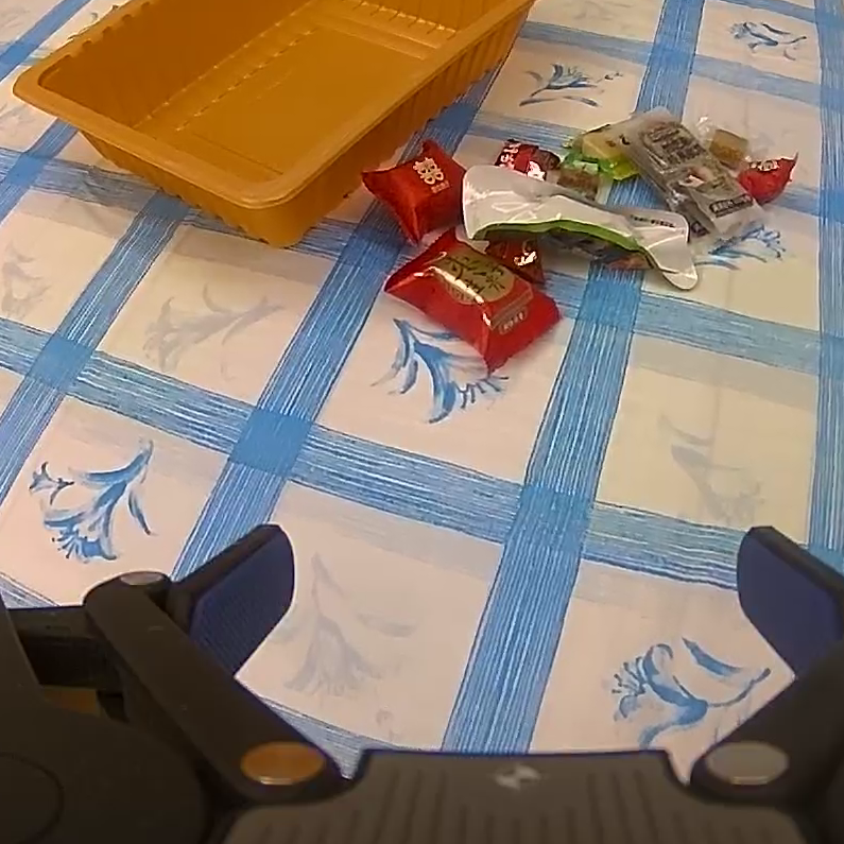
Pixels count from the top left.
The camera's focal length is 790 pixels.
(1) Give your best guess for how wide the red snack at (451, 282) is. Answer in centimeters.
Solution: 3.5 centimetres
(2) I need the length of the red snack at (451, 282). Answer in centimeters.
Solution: 6.2 centimetres
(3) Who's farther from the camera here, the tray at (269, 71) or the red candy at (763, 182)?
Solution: the tray
